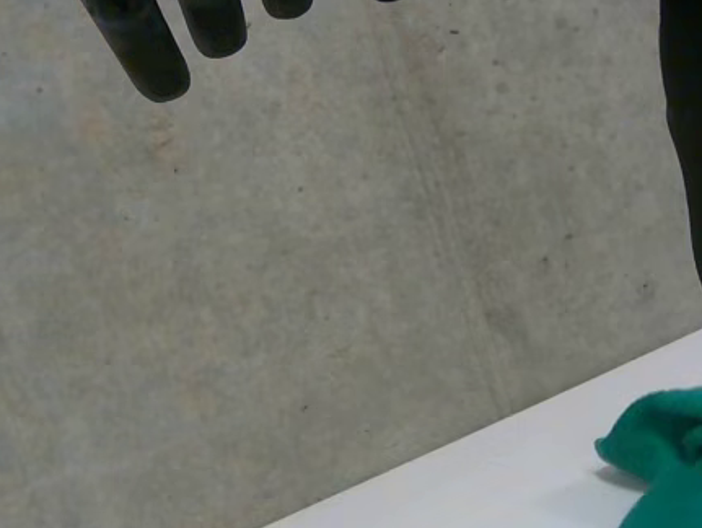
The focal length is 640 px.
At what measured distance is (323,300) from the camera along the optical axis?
2.230 ft

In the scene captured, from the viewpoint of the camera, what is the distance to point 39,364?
0.642 meters

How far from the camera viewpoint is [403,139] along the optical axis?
680 millimetres

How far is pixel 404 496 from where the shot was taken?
2.115 ft

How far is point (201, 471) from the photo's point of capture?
2.213 ft

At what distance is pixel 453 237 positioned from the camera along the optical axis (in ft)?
2.288

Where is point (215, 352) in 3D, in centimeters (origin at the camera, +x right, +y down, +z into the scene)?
(-13.5, 8.9, 66.7)

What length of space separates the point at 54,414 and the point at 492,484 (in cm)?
42.7

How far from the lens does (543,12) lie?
2.273 ft

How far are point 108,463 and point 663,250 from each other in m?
0.657

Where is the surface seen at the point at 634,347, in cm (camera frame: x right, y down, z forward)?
(34.1, 10.1, 74.5)

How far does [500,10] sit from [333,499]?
56.1 centimetres

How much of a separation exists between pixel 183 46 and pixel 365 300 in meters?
0.314

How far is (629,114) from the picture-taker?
0.720 metres

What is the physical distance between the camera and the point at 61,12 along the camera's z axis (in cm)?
61.6

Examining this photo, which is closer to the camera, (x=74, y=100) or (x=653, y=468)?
(x=653, y=468)

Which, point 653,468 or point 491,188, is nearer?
point 653,468

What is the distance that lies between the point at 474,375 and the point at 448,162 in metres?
0.240

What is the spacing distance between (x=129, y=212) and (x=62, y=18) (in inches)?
7.52

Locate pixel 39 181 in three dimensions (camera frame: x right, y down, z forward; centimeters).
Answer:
(-29.2, -7.8, 62.7)
